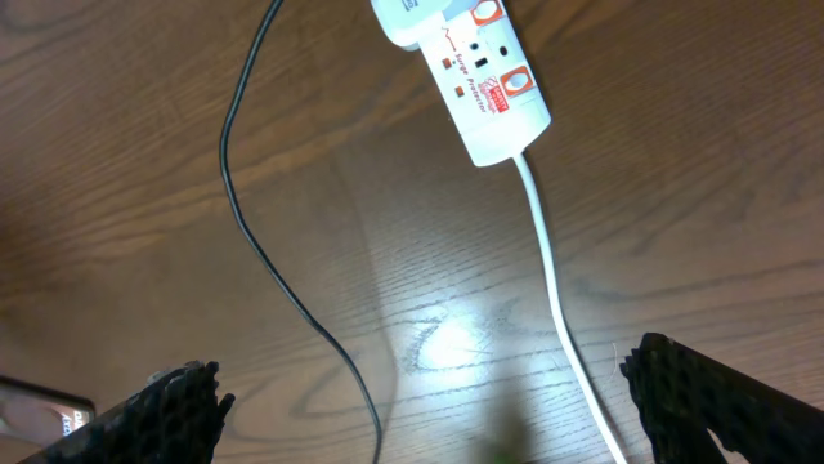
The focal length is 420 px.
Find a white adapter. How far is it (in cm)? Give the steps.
Position in the image: (458, 30)
Endpoints: (437, 83), (513, 31)
Size in the image = √((513 - 437)² + (83 - 31)²) = 92 px
Actual size ≈ 6.5 cm
Depth = focal length × actual size / size in the image = 420 × 6.5 / 92 = 29.7 cm
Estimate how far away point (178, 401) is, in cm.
8.2
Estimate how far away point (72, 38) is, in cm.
38.7
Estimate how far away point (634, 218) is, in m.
0.334
